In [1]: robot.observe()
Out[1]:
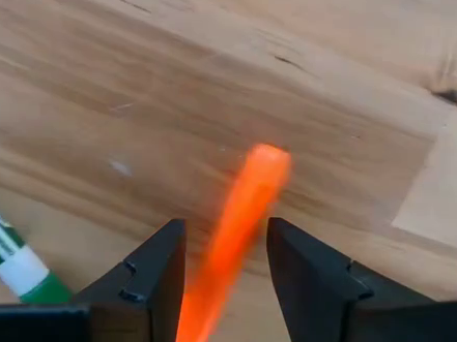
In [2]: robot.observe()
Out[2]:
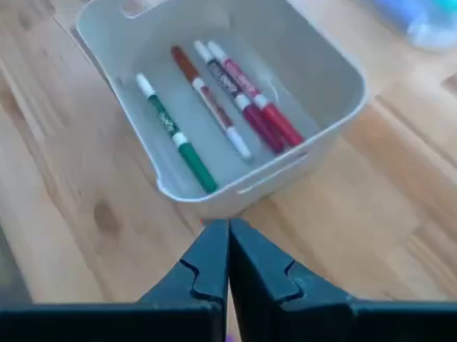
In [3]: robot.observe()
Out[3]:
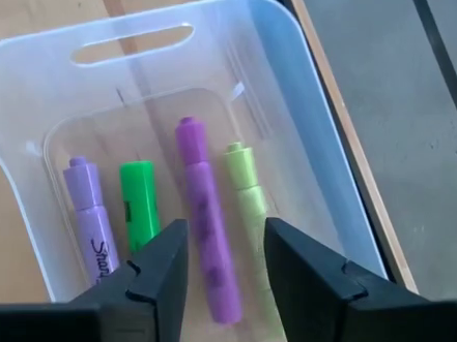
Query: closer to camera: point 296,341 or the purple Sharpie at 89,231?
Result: Point 296,341.
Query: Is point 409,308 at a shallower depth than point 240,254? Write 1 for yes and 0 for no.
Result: 1
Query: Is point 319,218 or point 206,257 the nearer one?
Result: Point 206,257.
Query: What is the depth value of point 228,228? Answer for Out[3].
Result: Roughly 0.205 meters.
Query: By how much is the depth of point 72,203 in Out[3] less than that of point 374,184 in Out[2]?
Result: 0.078 meters.
